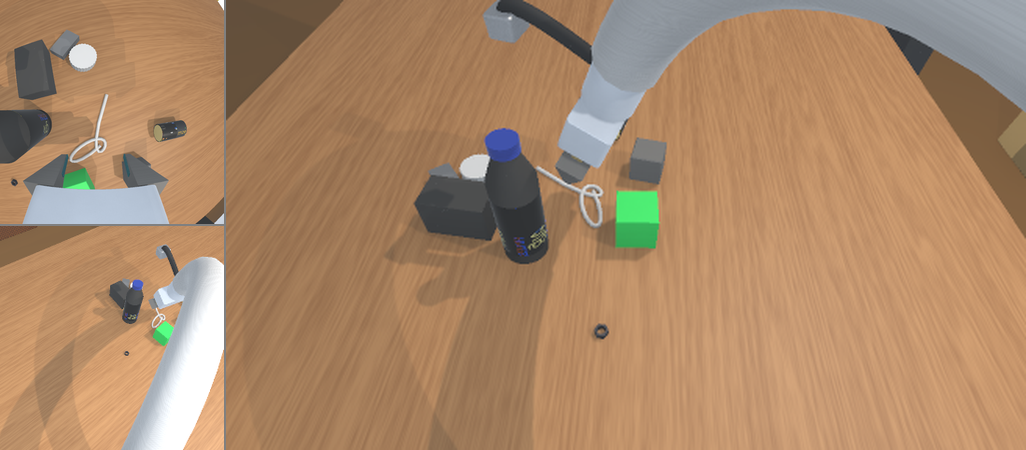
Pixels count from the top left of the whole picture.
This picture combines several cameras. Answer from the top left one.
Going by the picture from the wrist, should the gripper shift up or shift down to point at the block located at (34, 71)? From the wrist cam's viewpoint, getting the tool on the block located at (34, 71) means going up.
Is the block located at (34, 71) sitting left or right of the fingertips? The side of the gripper that the block located at (34, 71) is on is the left.
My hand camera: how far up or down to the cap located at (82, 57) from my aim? Looking through the wrist camera, the vertical separation between the gripper's forward line and the cap located at (82, 57) is 10.9 centimeters up.
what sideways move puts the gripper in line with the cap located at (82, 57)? Compared with the fingertips, the cap located at (82, 57) sits off to the side by 2.1 centimeters left.
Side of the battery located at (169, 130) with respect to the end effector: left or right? Horizontally, the battery located at (169, 130) is offset from the gripper to the right.
